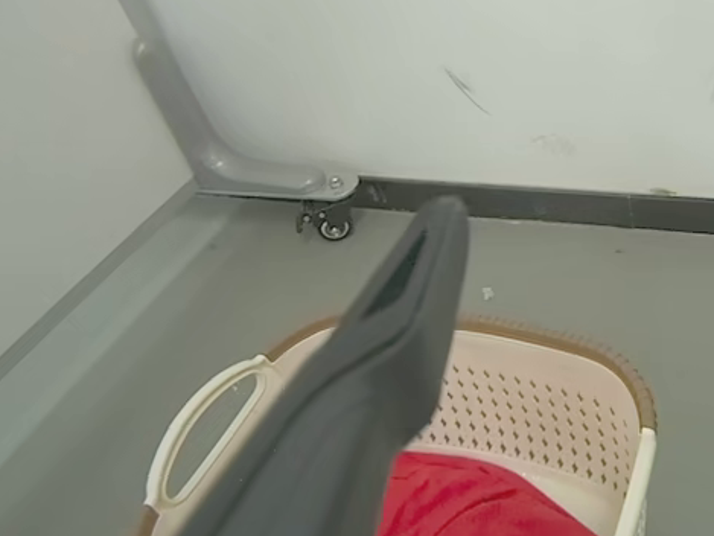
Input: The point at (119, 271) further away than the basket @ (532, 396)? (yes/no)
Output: Yes
